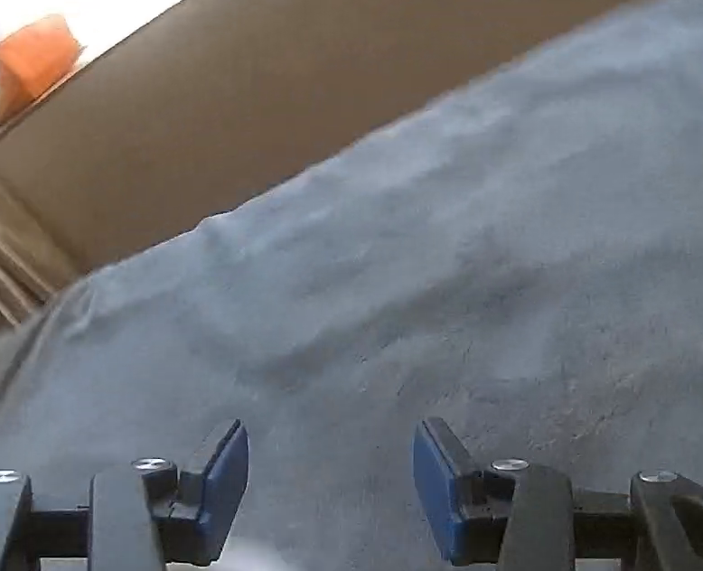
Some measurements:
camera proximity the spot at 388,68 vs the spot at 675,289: the spot at 675,289
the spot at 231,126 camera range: 133 centimeters
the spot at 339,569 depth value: 30 centimeters
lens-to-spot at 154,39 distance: 123 centimeters
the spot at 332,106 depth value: 128 centimeters
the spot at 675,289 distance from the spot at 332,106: 106 centimeters
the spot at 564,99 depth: 47 centimeters
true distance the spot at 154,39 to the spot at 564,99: 100 centimeters
